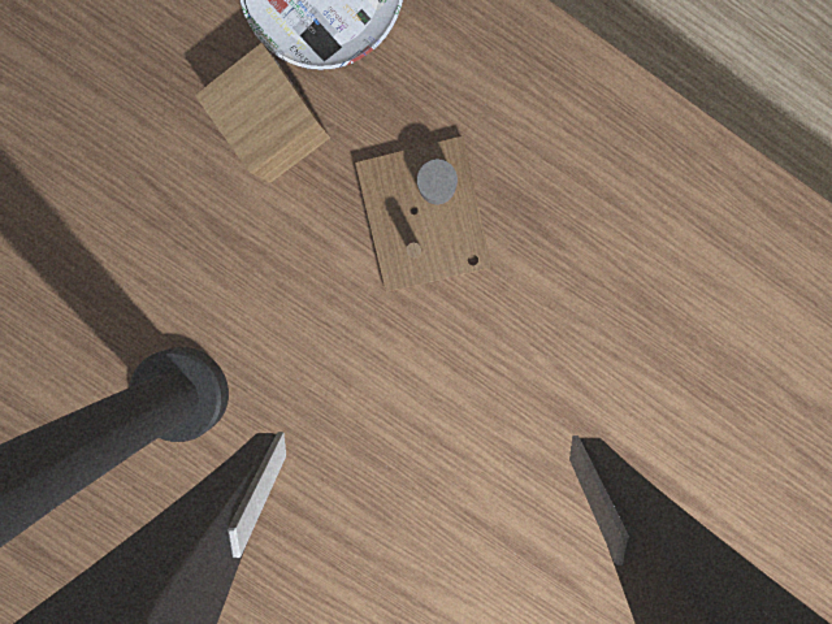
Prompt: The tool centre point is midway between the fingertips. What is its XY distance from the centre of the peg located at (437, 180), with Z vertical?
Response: 11cm

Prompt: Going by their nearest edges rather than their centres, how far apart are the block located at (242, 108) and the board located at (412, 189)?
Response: 3cm

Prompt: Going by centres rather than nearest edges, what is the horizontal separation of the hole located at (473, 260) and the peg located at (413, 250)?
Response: 5cm

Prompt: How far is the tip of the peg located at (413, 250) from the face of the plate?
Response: 5cm

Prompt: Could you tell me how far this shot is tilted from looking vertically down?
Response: 6 degrees

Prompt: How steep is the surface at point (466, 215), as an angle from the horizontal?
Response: 0 degrees

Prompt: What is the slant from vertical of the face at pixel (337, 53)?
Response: 64 degrees

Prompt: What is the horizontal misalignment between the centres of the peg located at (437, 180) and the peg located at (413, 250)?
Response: 6cm

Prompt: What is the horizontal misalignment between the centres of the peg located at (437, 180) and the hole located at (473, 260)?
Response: 7cm

